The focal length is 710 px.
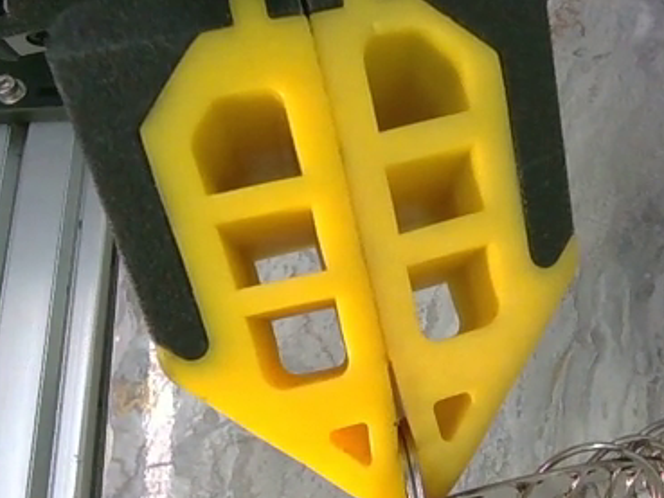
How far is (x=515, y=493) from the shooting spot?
0.249 meters

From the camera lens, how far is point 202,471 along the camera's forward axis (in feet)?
0.889

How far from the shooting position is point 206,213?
7.8cm

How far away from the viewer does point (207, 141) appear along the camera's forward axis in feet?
0.260

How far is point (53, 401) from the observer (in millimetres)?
290

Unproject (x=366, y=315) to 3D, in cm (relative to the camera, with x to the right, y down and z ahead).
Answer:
(0.4, 0.8, 8.1)

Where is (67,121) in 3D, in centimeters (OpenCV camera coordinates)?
(-12.2, -5.9, 35.0)

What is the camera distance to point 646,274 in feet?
0.945

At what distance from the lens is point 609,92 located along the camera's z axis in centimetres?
32.9

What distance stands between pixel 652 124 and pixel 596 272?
3.29 inches

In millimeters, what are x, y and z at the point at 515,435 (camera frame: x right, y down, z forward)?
(72, 73, 265)

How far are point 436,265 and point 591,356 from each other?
21.7 cm

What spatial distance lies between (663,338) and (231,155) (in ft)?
0.806

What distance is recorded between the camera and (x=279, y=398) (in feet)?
0.271

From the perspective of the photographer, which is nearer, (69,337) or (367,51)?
(367,51)

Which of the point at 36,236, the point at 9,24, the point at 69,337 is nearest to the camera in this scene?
the point at 9,24

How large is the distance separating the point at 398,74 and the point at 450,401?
41mm

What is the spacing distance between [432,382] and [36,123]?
0.314 metres

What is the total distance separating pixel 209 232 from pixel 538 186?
0.038 metres

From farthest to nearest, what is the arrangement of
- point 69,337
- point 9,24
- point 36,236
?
point 36,236 > point 69,337 > point 9,24

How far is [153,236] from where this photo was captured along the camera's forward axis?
3.07 inches

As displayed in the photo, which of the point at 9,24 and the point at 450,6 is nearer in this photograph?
the point at 450,6

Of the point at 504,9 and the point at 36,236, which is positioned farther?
the point at 36,236
